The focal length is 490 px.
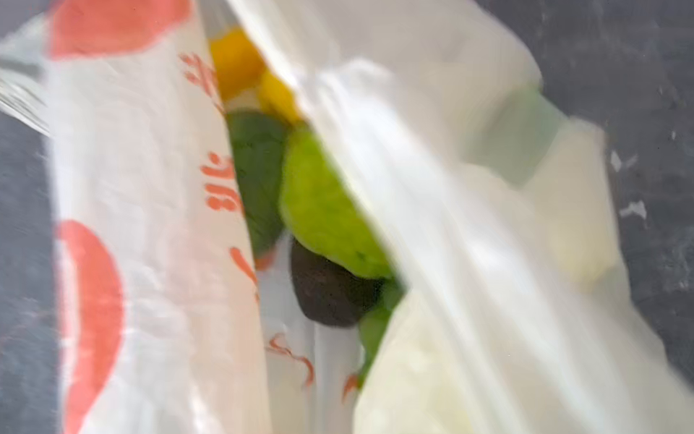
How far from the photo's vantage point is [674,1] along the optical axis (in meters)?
0.251

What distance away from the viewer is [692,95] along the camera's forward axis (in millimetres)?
236

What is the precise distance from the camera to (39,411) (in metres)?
0.373

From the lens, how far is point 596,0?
269mm

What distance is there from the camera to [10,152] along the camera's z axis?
0.492m

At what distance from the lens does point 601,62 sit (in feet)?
0.849

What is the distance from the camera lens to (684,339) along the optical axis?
0.212 metres
